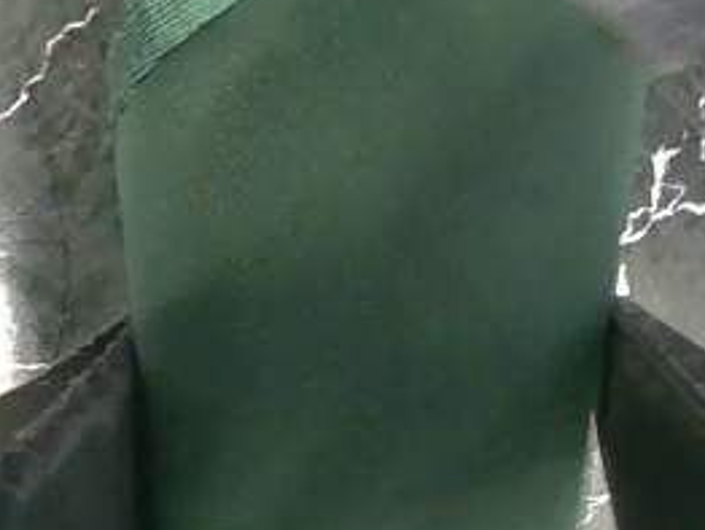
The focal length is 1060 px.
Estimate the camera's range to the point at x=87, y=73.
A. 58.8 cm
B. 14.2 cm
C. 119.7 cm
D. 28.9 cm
B
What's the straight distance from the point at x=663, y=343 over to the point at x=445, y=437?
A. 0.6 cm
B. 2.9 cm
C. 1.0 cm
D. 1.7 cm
B
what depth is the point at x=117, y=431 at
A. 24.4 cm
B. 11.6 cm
B
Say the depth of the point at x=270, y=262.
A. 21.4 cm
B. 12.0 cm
B
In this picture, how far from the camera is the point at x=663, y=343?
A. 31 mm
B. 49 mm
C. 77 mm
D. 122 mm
D
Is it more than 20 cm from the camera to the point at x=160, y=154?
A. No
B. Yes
A
